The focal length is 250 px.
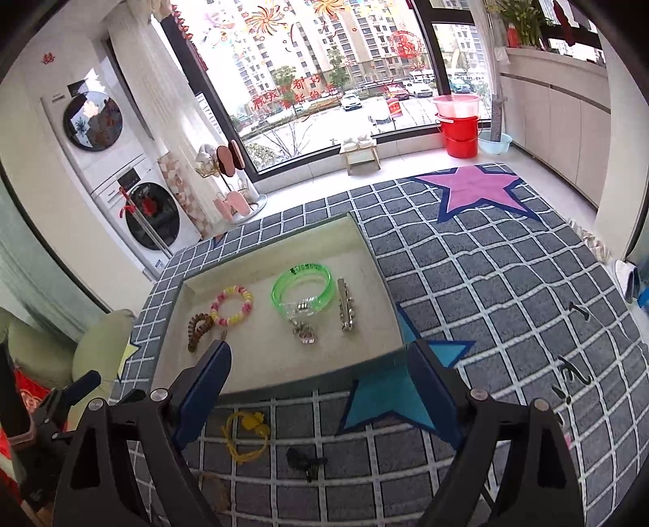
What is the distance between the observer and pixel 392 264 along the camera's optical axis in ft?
0.936

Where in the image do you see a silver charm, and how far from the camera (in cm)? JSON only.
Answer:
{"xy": [304, 333], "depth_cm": 25.2}

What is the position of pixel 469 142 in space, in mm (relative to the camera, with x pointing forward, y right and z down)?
(1354, 1089, -962)

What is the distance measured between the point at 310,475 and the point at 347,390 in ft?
0.276

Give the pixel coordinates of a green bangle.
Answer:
[303,287]

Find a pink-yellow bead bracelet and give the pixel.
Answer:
(232, 305)

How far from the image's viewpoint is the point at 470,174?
35.5cm

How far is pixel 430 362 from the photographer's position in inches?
3.37

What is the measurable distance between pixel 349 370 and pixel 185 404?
142mm

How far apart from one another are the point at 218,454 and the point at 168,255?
1346 mm

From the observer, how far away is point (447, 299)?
0.226 m

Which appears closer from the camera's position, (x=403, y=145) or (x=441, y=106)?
(x=441, y=106)

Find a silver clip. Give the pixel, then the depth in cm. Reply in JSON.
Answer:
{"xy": [346, 305], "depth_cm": 25.4}

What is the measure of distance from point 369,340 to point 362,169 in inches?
71.58

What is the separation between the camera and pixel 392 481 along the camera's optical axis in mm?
133

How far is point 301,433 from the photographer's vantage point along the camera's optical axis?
0.610 ft

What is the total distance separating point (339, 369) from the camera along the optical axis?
0.601 feet

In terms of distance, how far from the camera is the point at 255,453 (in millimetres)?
177

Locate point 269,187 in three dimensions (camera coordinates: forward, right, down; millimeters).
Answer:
(2050, -423, -783)

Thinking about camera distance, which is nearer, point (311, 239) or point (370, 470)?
point (370, 470)

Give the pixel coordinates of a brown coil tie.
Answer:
[198,329]

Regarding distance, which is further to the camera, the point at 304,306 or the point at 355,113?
the point at 355,113

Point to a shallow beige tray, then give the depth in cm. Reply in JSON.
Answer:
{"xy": [252, 377], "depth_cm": 24.1}
